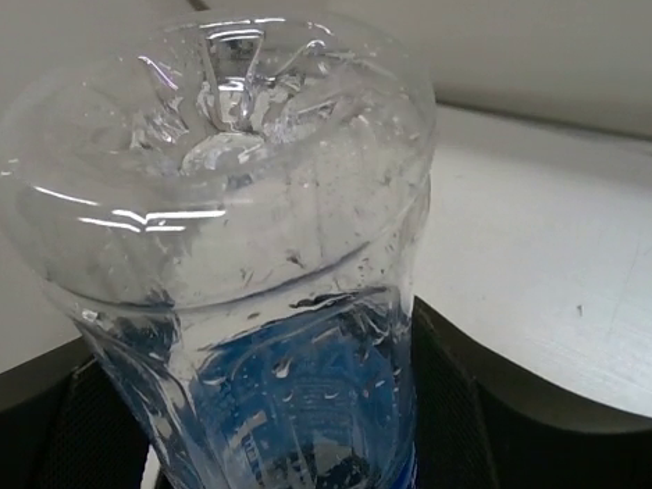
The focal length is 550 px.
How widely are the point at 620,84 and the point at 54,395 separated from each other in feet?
1.77

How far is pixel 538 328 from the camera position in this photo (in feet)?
1.69

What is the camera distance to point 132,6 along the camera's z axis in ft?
2.30

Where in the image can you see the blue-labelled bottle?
(239, 250)

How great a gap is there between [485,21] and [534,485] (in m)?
0.52

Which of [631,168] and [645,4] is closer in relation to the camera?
[645,4]

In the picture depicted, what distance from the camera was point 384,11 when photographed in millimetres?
570

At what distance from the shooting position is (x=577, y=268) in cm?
51.9

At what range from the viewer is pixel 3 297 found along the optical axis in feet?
2.32

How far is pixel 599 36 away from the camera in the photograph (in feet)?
1.48

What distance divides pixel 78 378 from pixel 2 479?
23 mm

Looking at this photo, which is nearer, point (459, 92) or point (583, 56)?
point (583, 56)

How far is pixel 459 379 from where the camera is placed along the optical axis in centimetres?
9.3

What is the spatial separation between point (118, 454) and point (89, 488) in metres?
0.01

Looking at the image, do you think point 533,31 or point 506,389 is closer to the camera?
point 506,389

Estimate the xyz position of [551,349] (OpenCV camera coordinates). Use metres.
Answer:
(0.205, 0.096, 0.501)

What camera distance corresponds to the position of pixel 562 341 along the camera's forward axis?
1.638 ft

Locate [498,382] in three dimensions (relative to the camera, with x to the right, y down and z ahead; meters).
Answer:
(0.028, 0.022, 0.088)
